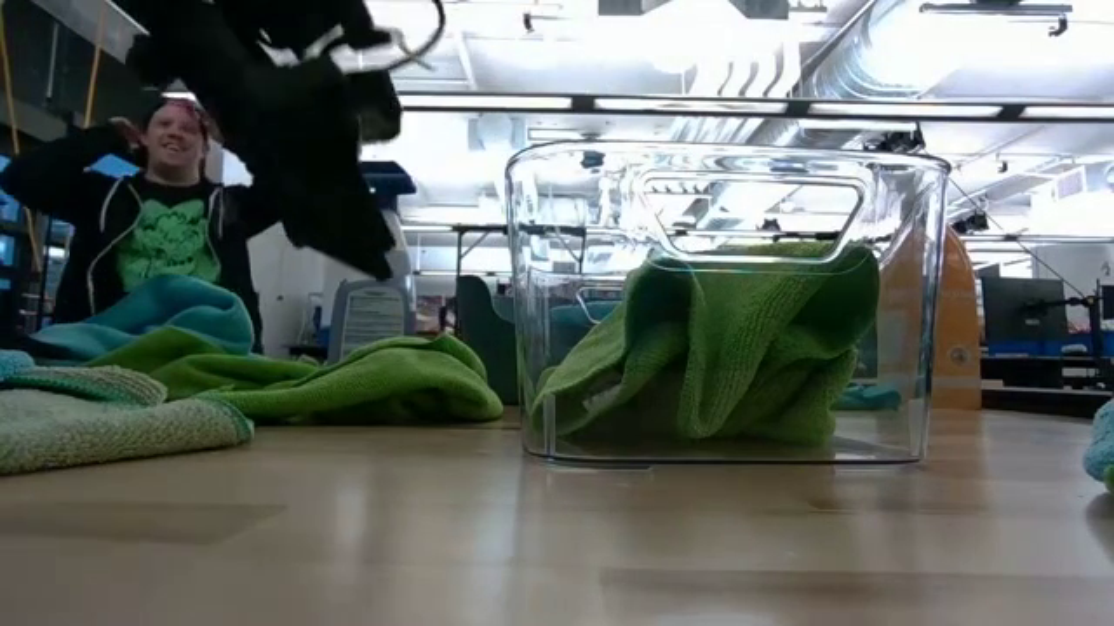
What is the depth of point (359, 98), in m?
0.381
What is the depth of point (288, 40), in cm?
39.3
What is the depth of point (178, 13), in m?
0.361
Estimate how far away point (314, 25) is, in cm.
38.3
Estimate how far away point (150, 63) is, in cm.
37.5
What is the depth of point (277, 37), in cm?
38.3
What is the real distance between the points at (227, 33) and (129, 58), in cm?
6.6
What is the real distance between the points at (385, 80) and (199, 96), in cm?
11.7
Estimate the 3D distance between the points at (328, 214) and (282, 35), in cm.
14.6
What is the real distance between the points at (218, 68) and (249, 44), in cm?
2.9
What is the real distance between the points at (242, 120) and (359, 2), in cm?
15.7
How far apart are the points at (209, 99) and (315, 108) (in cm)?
7.8
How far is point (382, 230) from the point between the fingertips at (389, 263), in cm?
3.3
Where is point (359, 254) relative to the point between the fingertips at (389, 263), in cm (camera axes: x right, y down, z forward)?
-2.8, -0.8, 2.2
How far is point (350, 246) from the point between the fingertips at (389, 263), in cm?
4.4
